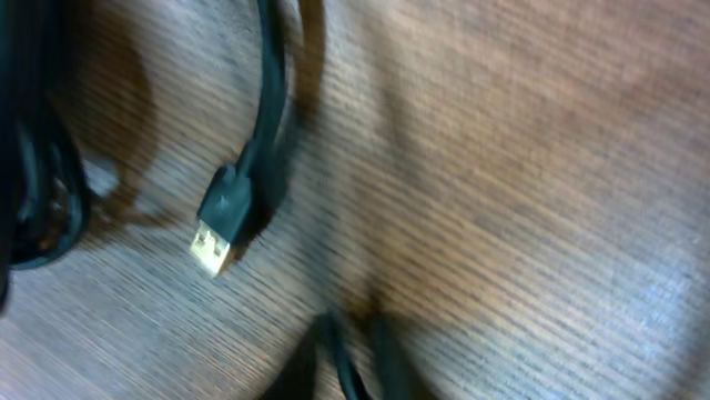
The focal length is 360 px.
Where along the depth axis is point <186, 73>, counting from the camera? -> 9.5 cm
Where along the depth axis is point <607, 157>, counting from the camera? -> 7.2 cm
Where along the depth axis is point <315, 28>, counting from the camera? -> 8.2 cm
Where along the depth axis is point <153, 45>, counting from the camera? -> 9.5 cm
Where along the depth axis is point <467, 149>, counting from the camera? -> 7.9 cm
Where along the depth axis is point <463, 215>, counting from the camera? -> 8.3 cm
